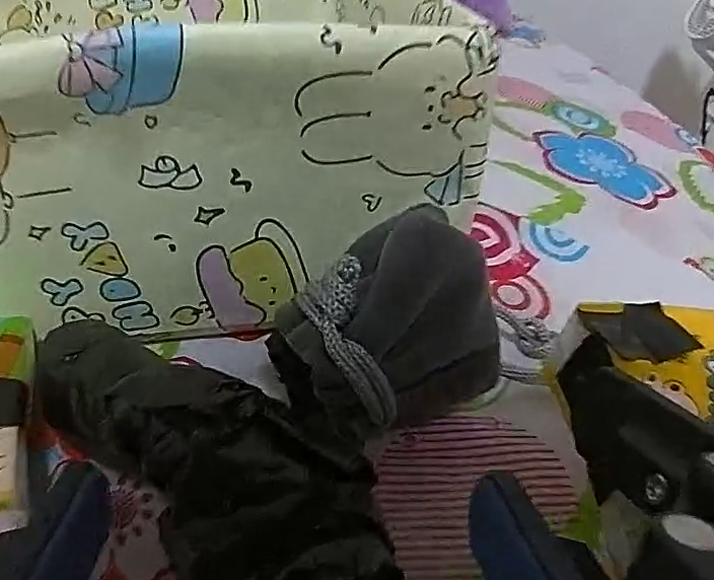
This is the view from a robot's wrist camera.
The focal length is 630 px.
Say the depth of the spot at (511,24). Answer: Its depth is about 53.9 cm.
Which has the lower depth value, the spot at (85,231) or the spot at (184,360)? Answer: The spot at (85,231), I think.
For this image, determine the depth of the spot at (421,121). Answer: Maybe 15.7 cm.
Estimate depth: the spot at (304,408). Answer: 15.8 cm or so.
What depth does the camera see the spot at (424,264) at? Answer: Approximately 15.2 cm.
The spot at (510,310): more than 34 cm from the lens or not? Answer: no
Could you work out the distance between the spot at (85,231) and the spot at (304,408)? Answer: Estimated: 7.4 cm.
